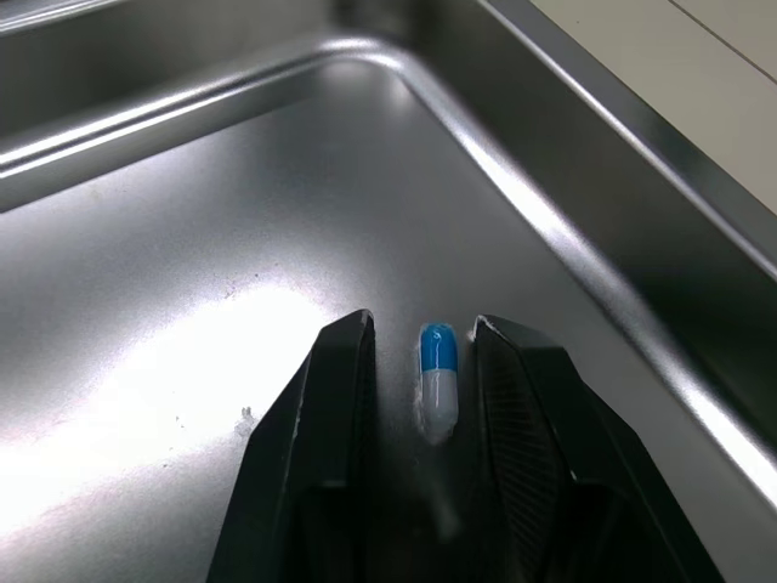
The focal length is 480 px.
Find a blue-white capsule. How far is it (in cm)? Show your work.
Pixel: (438, 358)
Endpoints: (437, 323), (440, 441)
Size in the image = √((440 - 437)² + (441 - 323)²) = 118 px
Real size ≈ 2.4 cm
Distance from the camera = focal length · real size / size in the image = 480 · 2.4 / 118 = 9.8 cm
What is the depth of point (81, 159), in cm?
12.2
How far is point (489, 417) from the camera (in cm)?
8.5
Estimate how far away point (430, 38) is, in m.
0.13
